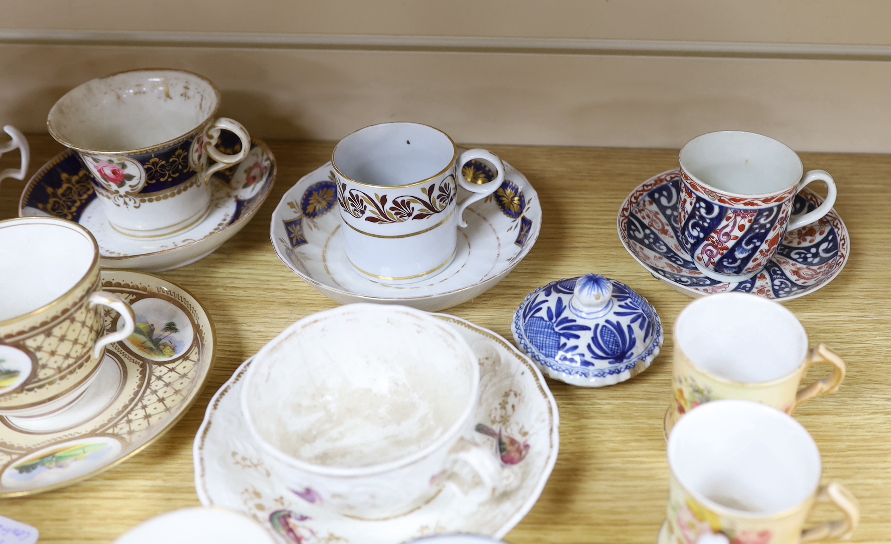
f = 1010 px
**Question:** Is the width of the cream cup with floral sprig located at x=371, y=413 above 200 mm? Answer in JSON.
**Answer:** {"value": false}

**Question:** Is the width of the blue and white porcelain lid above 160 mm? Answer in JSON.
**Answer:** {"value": false}

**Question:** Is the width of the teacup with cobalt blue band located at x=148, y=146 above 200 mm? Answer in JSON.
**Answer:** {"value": false}

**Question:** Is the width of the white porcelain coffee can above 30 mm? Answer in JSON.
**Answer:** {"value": true}

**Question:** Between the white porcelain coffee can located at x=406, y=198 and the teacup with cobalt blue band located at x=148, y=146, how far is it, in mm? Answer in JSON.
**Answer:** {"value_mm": 162}

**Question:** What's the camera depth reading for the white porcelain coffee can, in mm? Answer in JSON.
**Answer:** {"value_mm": 468}

